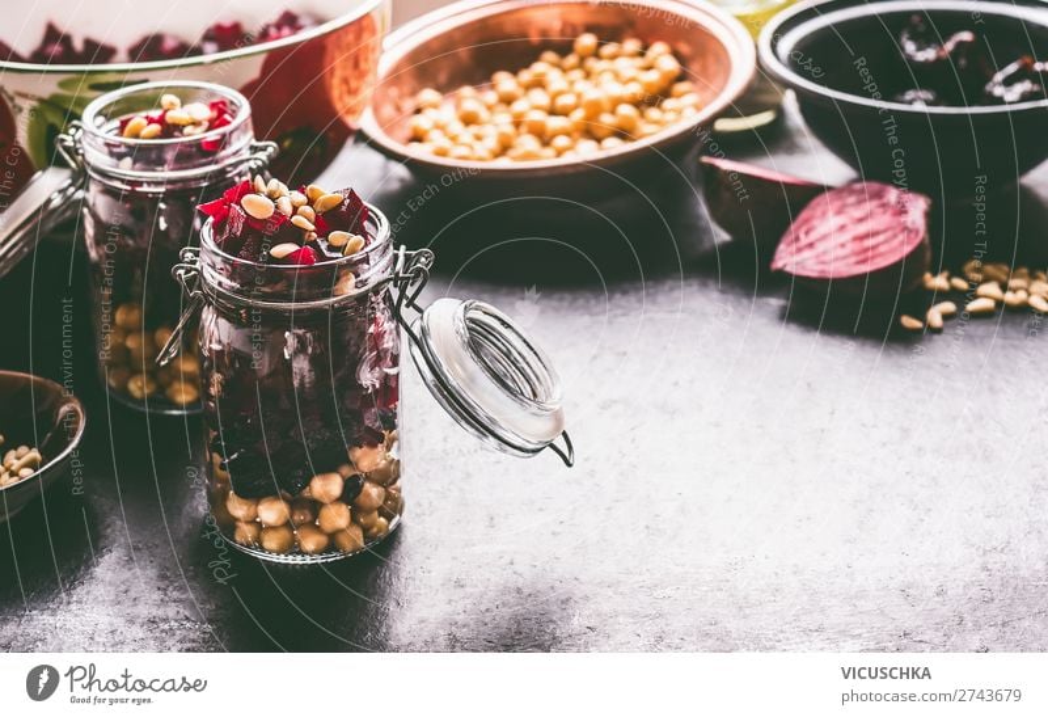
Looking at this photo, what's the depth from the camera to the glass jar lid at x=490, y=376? 28.9 inches.
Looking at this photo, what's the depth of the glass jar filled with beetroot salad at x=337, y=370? 27.9 inches.
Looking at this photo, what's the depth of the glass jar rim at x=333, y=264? 27.2 inches.
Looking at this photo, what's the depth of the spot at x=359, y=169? 38.0 inches.
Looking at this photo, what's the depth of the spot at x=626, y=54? 38.6 inches.
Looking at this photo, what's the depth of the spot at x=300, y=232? 27.6 inches.
